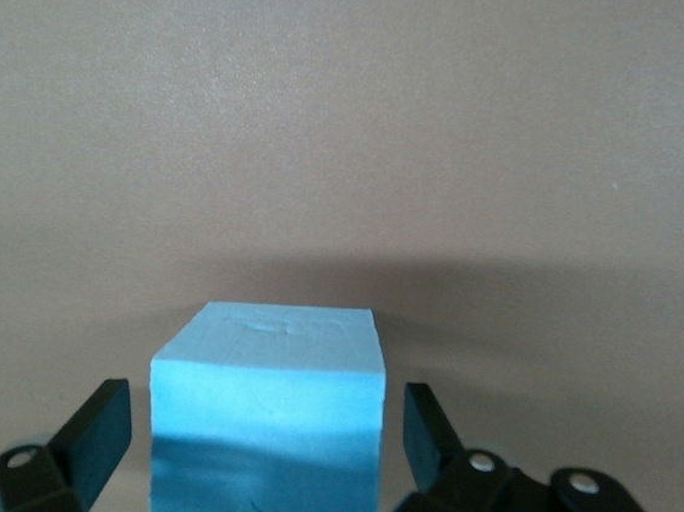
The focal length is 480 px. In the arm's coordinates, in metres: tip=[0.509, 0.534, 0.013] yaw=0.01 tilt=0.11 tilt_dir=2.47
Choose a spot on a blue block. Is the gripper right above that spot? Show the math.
Blue block: pixel (267, 383)
Going straight down, the gripper lands at: (271, 392)
Error right in the picture ≈ 0.005 m
Error up in the picture ≈ 0.021 m
Picture right, in the arm's axes = (cos(yaw), sin(yaw)) = (cos(0.01), sin(0.01)) = (1.000, 0.010)
Picture up, in the arm's axes = (-sin(yaw), cos(yaw)) = (-0.010, 1.000)
Move = error right · picture right + error up · picture up = 0.005 · (1.000, 0.010) + 0.021 · (-0.010, 1.000) = (0.005, 0.021) m
Goal = tip + move = (0.509, 0.534) + (0.005, 0.021) = (0.514, 0.555) m
Length of the move = √(0.005² + 0.021²) = 0.022 m
Lined up (within 0.02 m)? 0.022 ≥ 0.02, so no
